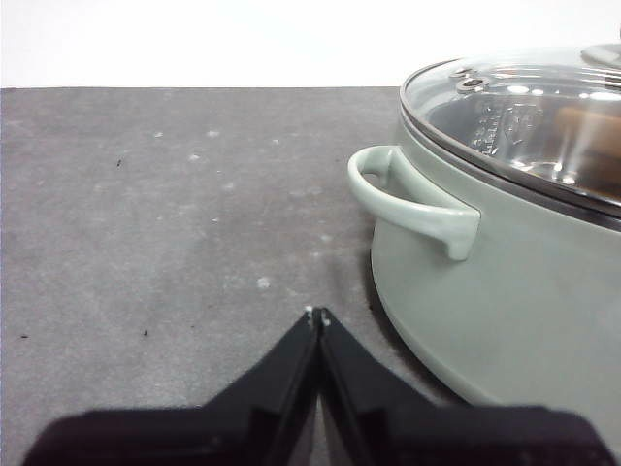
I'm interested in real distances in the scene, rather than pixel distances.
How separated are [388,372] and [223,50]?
2.258 ft

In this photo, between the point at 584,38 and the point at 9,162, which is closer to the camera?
the point at 9,162

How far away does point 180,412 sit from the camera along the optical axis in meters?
0.057

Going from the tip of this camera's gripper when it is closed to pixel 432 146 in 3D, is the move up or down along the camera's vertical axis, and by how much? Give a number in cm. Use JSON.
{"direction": "up", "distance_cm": 6.6}

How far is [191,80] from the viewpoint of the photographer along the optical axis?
700mm

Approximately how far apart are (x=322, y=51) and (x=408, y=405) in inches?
27.91

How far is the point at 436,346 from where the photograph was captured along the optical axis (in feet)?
0.728

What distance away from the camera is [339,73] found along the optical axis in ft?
2.397

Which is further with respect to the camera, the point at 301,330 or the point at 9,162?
the point at 9,162

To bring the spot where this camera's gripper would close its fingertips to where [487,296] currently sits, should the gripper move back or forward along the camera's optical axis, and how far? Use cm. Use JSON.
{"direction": "forward", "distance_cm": 5.4}

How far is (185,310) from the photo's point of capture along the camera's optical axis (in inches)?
11.68

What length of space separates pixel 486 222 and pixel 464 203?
12 millimetres

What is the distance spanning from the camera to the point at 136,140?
0.524m

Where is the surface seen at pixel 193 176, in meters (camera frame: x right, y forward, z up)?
(-0.128, 0.454, 0.059)

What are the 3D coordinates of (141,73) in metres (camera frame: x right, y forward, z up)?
(-0.273, 0.684, 0.248)

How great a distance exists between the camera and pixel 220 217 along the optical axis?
39.1 cm

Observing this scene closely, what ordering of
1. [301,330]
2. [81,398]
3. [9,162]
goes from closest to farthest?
[301,330] → [81,398] → [9,162]

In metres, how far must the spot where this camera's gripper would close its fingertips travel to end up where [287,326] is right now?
0.160

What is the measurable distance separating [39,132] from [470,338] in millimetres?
551

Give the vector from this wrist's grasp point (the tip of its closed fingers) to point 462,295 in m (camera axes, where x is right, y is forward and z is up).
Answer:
(0.065, 0.064, -0.001)

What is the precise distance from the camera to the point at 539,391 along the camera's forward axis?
0.608 feet

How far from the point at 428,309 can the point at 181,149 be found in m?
0.383

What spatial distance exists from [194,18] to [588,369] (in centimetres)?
67.5

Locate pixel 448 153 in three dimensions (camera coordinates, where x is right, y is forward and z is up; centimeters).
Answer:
(5.6, 18.8, 3.4)

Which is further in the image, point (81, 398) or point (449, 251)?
point (81, 398)

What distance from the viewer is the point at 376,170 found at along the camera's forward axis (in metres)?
0.229

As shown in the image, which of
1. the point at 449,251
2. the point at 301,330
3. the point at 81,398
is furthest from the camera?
the point at 81,398
